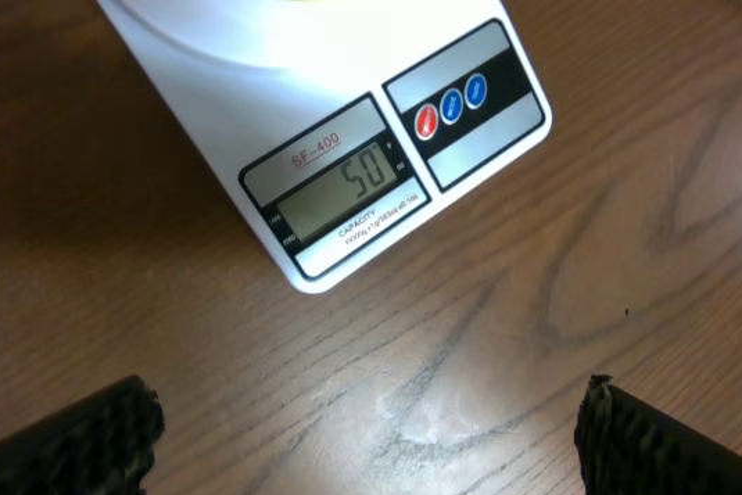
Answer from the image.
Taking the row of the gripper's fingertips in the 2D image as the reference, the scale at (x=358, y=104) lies above it.
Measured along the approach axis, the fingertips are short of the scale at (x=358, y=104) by 5 inches.
